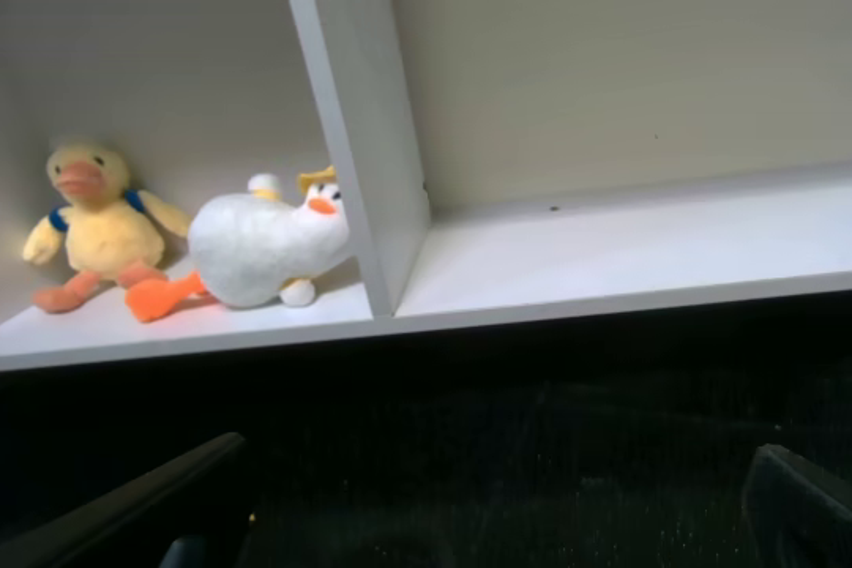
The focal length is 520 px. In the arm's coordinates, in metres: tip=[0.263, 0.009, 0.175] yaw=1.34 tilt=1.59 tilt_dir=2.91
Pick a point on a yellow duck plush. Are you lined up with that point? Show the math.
Yellow duck plush: pixel (109, 234)
Spot straight below the gripper: below the image
Offset right in the image ~ -0.317 m
Offset up in the image ~ 0.291 m
Image right, in the arm's axes = (cos(yaw), sin(yaw)) = (cos(1.34), sin(1.34)) = (0.229, 0.973)
Image up, in the arm's axes = (-sin(yaw), cos(yaw)) = (-0.973, 0.229)
Move = offset right * image right + offset up * image up = -0.317 * (0.229, 0.973) + 0.291 * (-0.973, 0.229) = (-0.356, -0.242) m
New position = tip + move = (0.263, 0.009) + (-0.356, -0.242) = (-0.093, -0.233) m
Length of the move = sqrt((-0.356)**2 + (-0.242)**2) = 0.430 m
Lined up (within 0.02 m)? 0.430 >= 0.02, so no
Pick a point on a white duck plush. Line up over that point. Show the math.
White duck plush: pixel (267, 245)
Spot straight below the gripper: below the image
Offset right in the image ~ -0.160 m
Offset up in the image ~ 0.227 m
Image right, in the arm's axes = (cos(yaw), sin(yaw)) = (cos(1.34), sin(1.34)) = (0.229, 0.973)
Image up, in the arm's axes = (-sin(yaw), cos(yaw)) = (-0.973, 0.229)
Move = offset right * image right + offset up * image up = -0.160 * (0.229, 0.973) + 0.227 * (-0.973, 0.229) = (-0.258, -0.104) m
New position = tip + move = (0.263, 0.009) + (-0.258, -0.104) = (0.005, -0.095) m
Length of the move = sqrt((-0.258)**2 + (-0.104)**2) = 0.278 m
Lined up before moving (within 0.02 m)? 0.278 >= 0.02, so no
